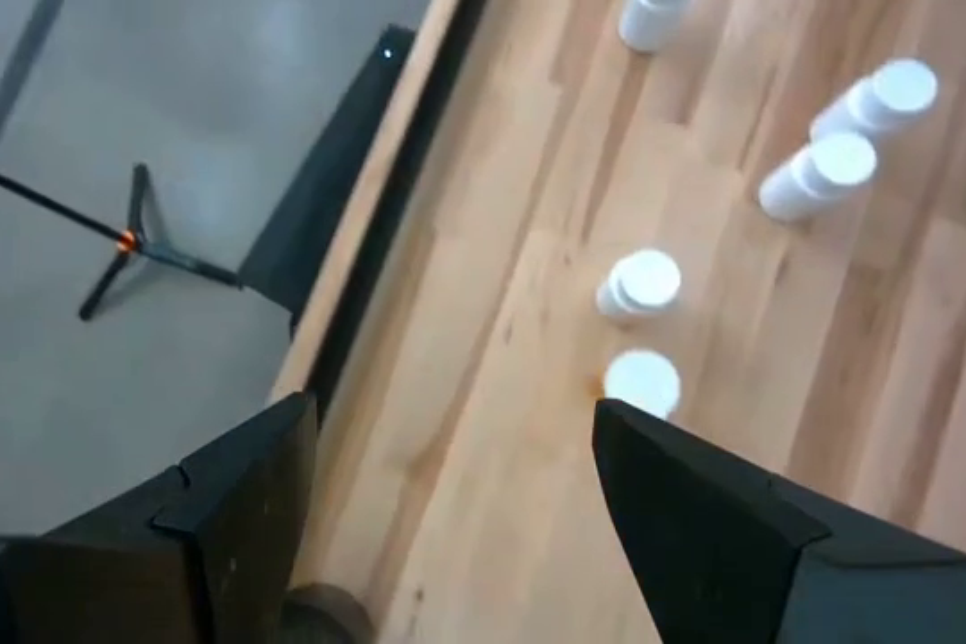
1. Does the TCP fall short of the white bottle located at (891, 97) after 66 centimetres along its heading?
nope
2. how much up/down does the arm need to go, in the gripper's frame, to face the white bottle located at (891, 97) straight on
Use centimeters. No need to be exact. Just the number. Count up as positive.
7
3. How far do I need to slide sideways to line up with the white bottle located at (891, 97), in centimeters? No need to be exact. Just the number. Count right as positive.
29
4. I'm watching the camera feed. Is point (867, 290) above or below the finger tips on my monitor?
above
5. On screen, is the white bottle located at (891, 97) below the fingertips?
nope
